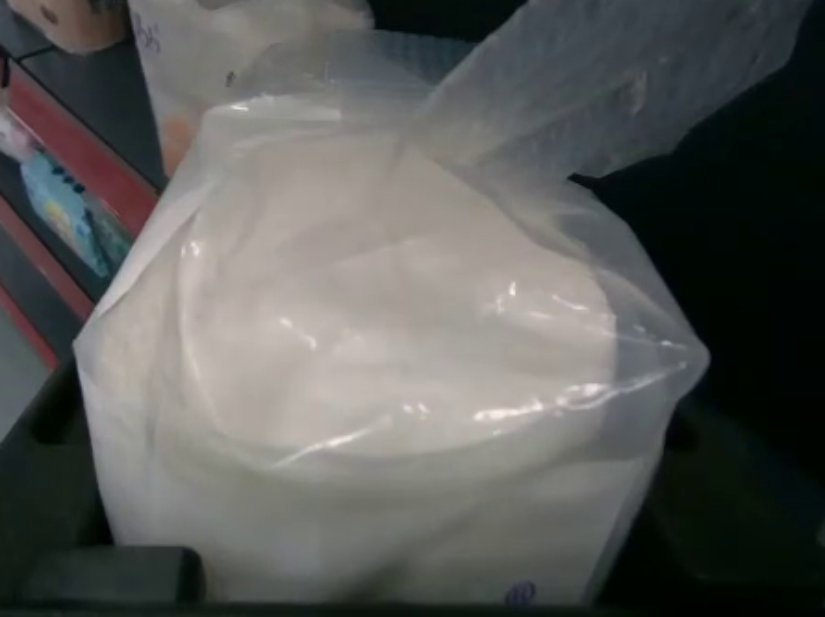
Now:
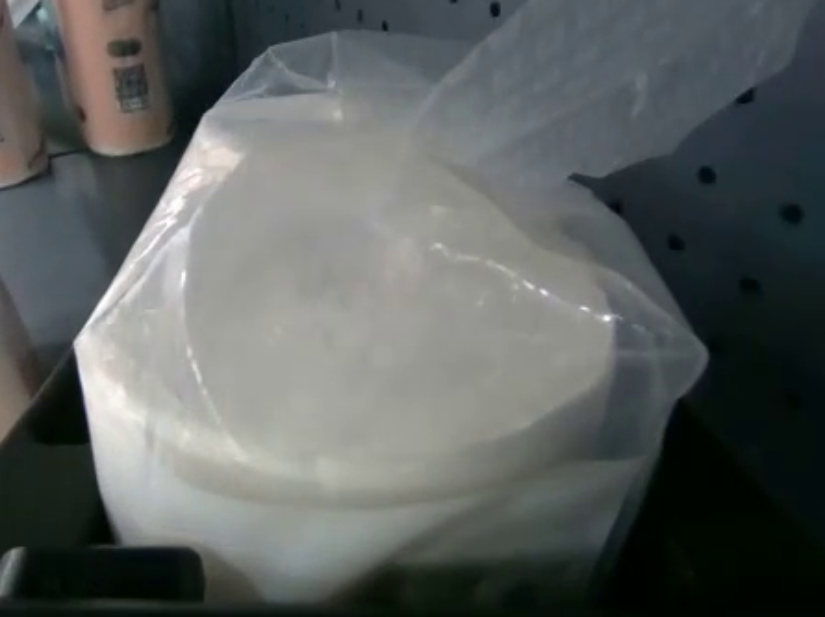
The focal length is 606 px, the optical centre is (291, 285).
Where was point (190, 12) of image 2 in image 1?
out of view
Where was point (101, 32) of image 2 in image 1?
out of view
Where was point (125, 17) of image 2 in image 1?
out of view
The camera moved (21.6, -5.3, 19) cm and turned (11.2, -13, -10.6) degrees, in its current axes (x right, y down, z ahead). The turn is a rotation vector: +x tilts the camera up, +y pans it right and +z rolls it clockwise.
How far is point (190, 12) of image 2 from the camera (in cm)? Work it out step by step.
Match in image 1: out of view, so can't triangulate
Depth by eye ≈ 49.4 cm
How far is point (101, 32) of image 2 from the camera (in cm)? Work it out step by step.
Match in image 1: out of view, so can't triangulate
Depth by eye ≈ 41.3 cm
